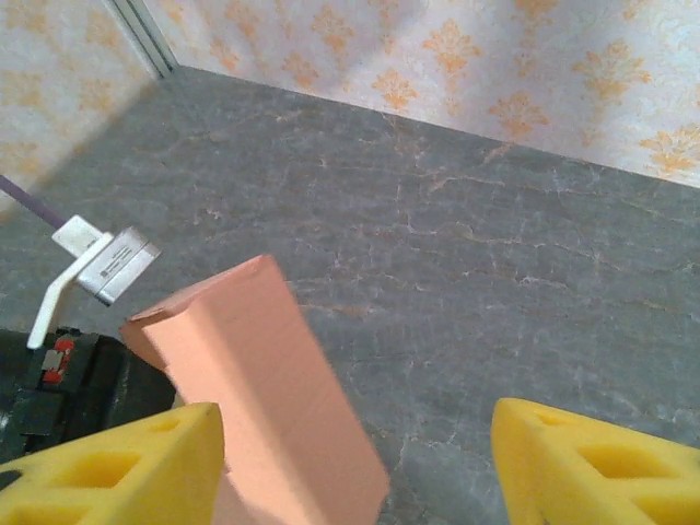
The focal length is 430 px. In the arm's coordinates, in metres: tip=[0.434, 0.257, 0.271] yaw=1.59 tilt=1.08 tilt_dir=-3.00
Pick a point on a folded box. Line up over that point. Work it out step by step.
Folded box: at (263, 383)
Spot straight below the gripper: (430, 514)
Offset right in the image ≈ -0.035 m
Offset up in the image ≈ 0.020 m
Image right, in the arm's axes = (cos(yaw), sin(yaw)) = (cos(1.59), sin(1.59)) = (-0.019, 1.000)
Image up, in the arm's axes = (-sin(yaw), cos(yaw)) = (-1.000, -0.019)
Move = offset right · image right + offset up · image up = -0.035 · (-0.019, 1.000) + 0.020 · (-1.000, -0.019) = (-0.019, -0.035) m
Target = tip + move = (0.434, 0.257) + (-0.019, -0.035) = (0.415, 0.222) m
Distance to move = √((-0.019)² + (-0.035)²) = 0.040 m
Lined up before moving (within 0.02 m)? 0.040 ≥ 0.02, so no
